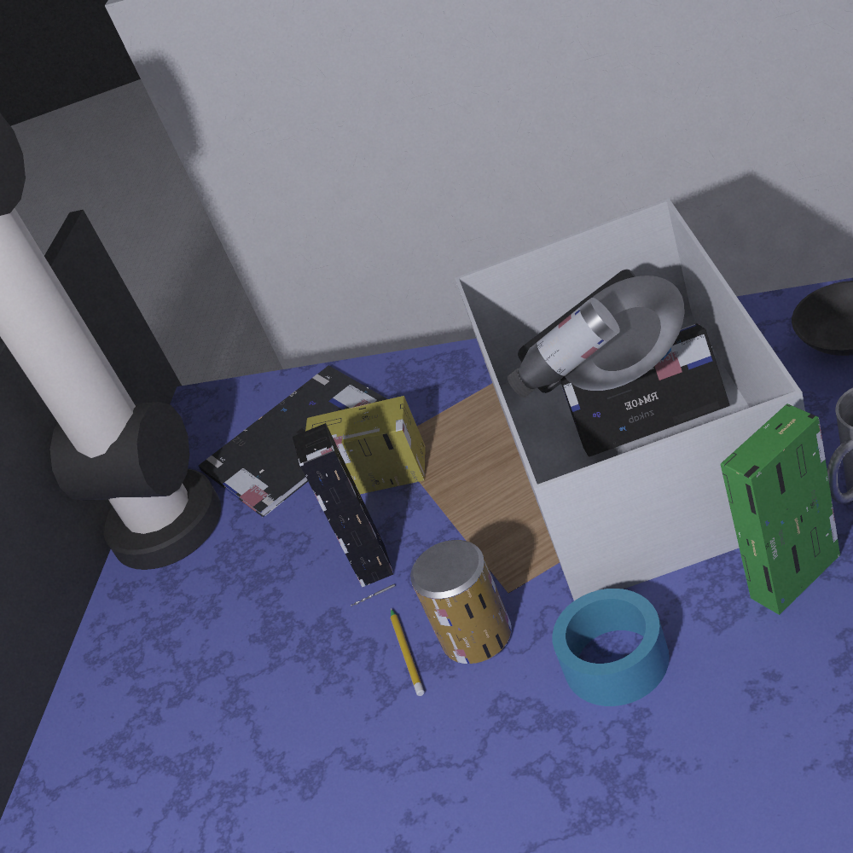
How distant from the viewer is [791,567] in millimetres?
1219

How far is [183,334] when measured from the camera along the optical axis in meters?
3.383

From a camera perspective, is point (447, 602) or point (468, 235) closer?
point (447, 602)

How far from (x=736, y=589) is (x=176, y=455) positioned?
65.7 cm

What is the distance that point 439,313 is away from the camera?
2120 mm

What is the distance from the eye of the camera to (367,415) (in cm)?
151.6

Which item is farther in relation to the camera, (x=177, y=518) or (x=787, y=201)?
(x=787, y=201)

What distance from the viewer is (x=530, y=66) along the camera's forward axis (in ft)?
5.921

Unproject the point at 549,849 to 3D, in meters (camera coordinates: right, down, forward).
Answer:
(0.106, 0.364, 1.132)

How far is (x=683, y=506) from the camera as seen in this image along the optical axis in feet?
4.145

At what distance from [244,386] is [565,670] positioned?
28.81 inches

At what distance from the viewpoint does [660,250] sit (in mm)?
1534

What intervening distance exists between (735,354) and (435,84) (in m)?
0.665

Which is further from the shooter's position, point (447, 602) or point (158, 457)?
point (158, 457)

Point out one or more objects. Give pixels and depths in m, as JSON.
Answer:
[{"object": "box", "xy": [377, 443], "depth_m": 1.493}]

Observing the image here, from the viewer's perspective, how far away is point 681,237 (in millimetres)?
1488

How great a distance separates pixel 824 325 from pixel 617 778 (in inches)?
24.49

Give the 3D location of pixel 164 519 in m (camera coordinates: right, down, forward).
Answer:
(-0.310, 0.110, 1.553)
